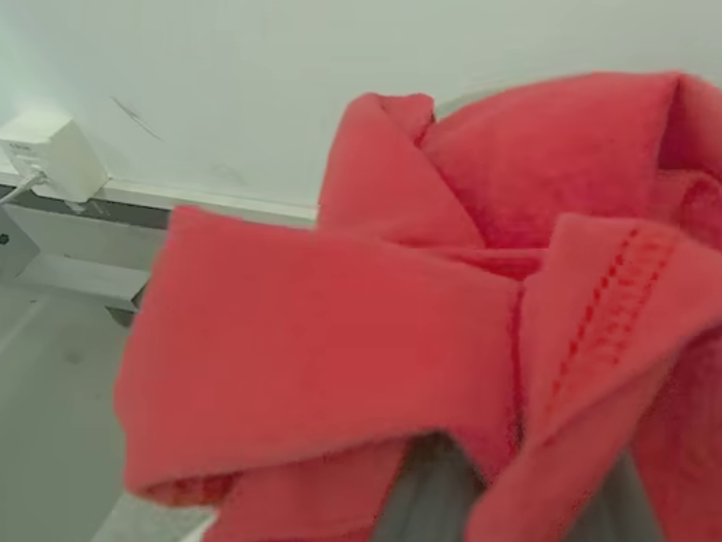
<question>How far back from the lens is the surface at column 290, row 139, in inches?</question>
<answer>25.5</answer>
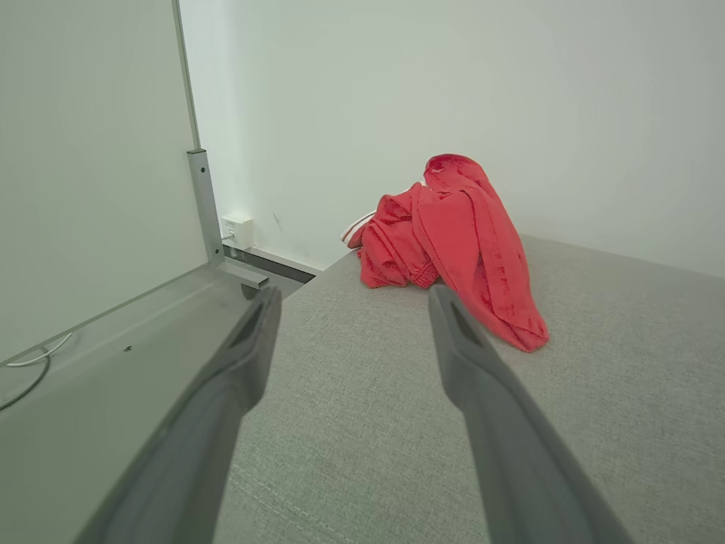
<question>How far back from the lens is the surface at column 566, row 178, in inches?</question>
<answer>24.8</answer>
